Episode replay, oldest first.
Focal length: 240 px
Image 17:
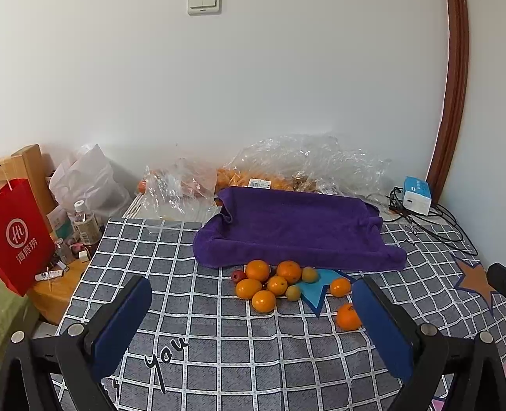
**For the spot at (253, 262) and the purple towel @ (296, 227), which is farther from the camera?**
The purple towel @ (296, 227) is the more distant one.

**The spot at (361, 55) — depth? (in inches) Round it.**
21 inches or so.

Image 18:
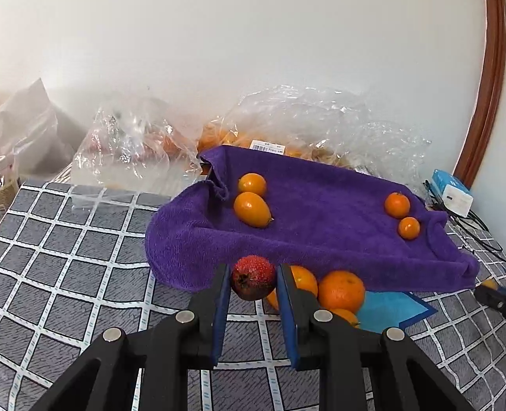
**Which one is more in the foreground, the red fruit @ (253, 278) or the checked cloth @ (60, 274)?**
Pretty sure it's the red fruit.

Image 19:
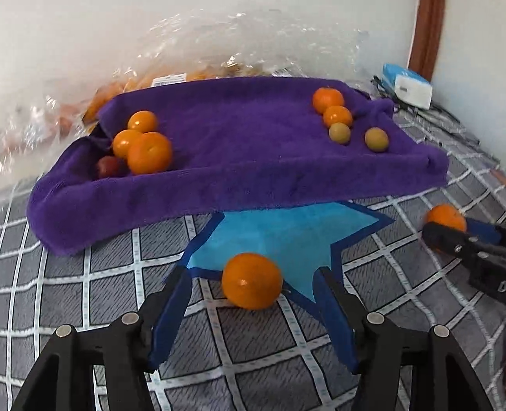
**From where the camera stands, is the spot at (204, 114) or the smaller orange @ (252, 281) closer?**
The smaller orange @ (252, 281) is nearer.

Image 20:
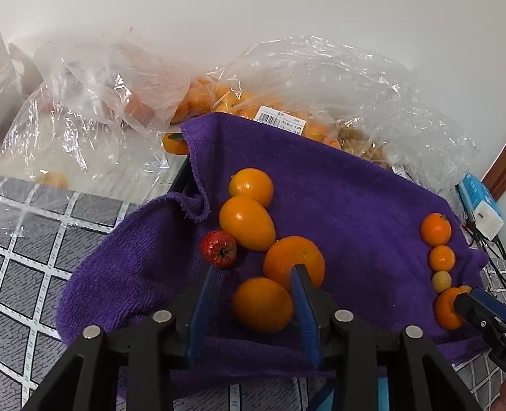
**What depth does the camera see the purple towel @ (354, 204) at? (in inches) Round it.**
Roughly 9 inches.

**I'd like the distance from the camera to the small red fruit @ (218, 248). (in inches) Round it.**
I'd say 5 inches.

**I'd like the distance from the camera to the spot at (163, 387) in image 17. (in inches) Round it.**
Around 8 inches.

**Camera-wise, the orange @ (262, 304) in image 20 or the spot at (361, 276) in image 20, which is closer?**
The orange @ (262, 304) in image 20 is the nearer one.

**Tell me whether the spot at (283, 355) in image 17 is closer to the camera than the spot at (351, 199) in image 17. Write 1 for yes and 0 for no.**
1

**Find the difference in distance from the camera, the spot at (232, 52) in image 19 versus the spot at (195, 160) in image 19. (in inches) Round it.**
5 inches.

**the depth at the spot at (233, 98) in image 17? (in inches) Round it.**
Estimated at 24 inches.

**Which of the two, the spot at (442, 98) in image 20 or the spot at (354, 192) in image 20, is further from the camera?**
The spot at (442, 98) in image 20 is more distant.

